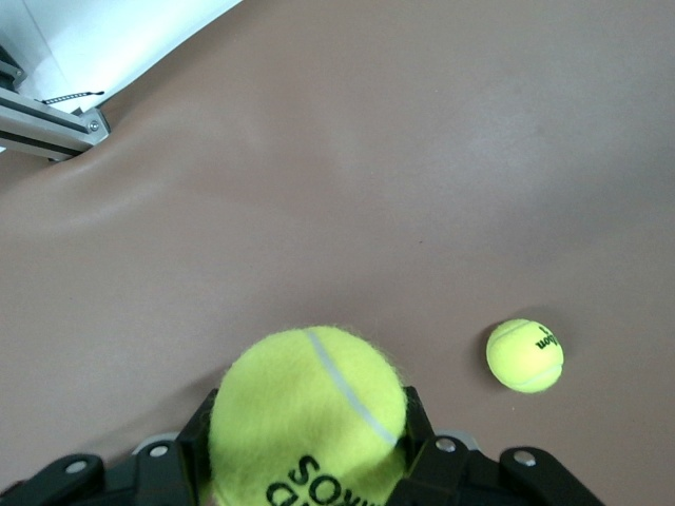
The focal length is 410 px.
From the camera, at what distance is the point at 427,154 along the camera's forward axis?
1.399ft

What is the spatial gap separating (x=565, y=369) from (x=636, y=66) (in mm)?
311

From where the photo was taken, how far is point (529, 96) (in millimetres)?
411

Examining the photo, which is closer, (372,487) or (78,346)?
(372,487)

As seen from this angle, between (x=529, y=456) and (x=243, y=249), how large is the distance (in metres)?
0.389

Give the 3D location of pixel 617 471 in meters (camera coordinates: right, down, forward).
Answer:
(0.289, 0.226, 0.421)

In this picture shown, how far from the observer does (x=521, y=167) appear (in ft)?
1.366

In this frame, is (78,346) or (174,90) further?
(78,346)

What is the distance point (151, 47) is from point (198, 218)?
195mm

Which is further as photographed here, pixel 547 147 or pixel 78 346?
pixel 78 346

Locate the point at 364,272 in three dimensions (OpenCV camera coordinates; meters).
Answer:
(0.026, 0.019, 0.441)

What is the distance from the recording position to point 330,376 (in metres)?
0.124

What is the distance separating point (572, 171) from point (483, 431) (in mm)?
288

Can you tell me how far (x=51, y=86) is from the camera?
0.459 metres

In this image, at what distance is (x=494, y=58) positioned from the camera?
0.413 meters

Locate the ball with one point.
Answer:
(309, 417)

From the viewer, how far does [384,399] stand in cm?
12.3

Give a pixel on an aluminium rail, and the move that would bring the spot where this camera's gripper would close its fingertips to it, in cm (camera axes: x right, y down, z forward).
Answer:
(46,120), offset (-27.7, -19.1, 23.3)

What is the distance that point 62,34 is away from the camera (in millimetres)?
453
